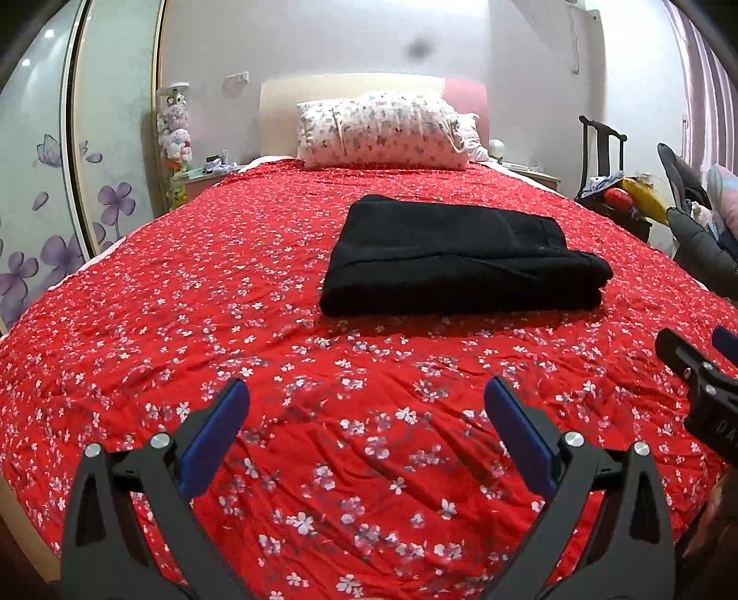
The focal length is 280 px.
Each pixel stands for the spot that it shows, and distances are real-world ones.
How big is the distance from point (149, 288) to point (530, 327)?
1.434ft

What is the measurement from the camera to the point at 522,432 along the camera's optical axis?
0.076 meters

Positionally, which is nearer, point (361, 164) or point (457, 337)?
point (457, 337)

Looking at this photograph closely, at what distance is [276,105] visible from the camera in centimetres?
141.6

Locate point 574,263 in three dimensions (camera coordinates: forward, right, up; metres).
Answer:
(0.227, 0.206, 0.040)

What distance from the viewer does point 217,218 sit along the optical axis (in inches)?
21.42

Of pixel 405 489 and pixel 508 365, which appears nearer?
pixel 405 489

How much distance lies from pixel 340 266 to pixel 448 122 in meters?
1.094

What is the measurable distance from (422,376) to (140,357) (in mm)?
210

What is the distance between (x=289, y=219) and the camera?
0.512 meters

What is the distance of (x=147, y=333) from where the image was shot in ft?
0.683

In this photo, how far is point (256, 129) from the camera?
1.553m

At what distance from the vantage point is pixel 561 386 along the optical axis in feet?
0.467

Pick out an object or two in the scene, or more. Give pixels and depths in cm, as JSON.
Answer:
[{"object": "red flowered bedspread", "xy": [185, 323], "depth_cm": 22.4}, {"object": "flowered pillow", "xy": [383, 129], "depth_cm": 98.7}]

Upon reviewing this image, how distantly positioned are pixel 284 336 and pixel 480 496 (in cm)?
17.8

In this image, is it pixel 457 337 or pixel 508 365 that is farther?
pixel 457 337

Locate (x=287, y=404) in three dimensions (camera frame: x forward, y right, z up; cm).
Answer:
(13.8, -4.2, -5.4)

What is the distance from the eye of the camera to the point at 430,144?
1.010m
